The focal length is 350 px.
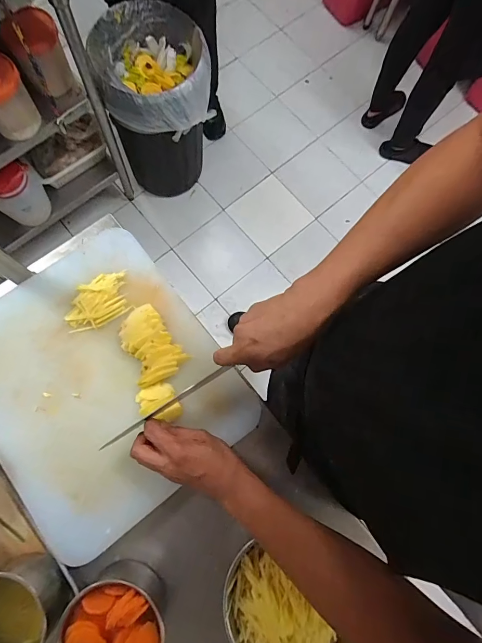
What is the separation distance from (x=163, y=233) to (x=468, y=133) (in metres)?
1.464

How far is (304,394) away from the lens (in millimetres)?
470

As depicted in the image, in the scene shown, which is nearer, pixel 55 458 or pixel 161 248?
pixel 55 458

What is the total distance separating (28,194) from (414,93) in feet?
5.479

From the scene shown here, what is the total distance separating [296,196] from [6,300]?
5.030ft

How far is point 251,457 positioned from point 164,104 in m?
1.056

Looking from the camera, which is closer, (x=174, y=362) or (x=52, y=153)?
(x=174, y=362)

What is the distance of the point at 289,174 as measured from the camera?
5.673ft

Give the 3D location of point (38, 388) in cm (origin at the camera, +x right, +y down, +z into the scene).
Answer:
(-30.1, 9.9, 49.0)

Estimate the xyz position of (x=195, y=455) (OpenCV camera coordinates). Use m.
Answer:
(-0.057, 0.164, 0.417)

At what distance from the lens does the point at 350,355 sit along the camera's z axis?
0.449 meters

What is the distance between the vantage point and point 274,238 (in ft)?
5.967

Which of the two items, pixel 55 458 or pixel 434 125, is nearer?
pixel 55 458

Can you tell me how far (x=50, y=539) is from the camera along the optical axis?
441 millimetres

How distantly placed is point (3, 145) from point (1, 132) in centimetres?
5.4

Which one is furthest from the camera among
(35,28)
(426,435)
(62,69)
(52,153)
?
(52,153)

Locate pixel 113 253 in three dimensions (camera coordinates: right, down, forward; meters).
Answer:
(-0.208, -0.110, 0.549)

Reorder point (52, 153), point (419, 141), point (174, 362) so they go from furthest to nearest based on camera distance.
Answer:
point (419, 141), point (52, 153), point (174, 362)

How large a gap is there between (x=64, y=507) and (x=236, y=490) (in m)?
0.242

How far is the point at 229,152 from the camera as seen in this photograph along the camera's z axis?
1.677 meters

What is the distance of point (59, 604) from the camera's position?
16.62 inches

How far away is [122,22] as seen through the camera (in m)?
1.149

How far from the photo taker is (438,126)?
5.886 ft
